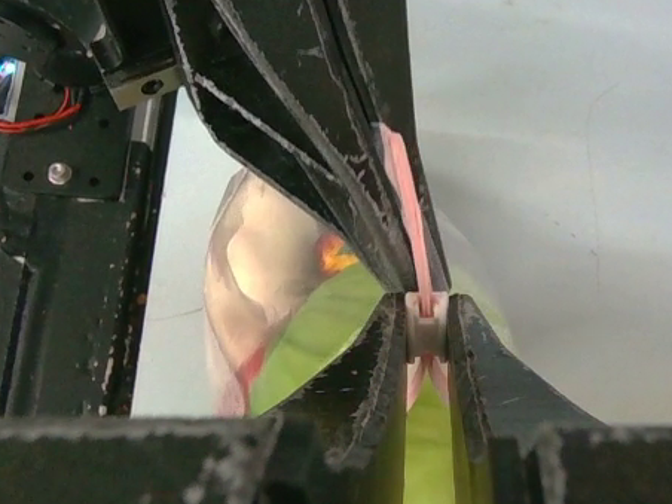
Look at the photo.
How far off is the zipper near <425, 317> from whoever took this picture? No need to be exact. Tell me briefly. Measured from the camera, the zipper near <425, 317> is 12 cm away.
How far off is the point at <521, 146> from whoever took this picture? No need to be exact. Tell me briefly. Measured from the camera, the point at <521, 146> is 46 cm away.
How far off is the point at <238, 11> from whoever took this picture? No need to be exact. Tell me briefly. Measured from the camera, the point at <238, 11> is 12 cm away.
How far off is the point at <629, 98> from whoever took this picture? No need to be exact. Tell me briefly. Measured from the camera, the point at <629, 98> is 47 cm away.
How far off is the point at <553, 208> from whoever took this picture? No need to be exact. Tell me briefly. Measured from the camera, the point at <553, 208> is 46 cm away.
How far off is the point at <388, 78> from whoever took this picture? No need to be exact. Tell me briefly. Measured from the camera, the point at <388, 78> is 14 cm away.
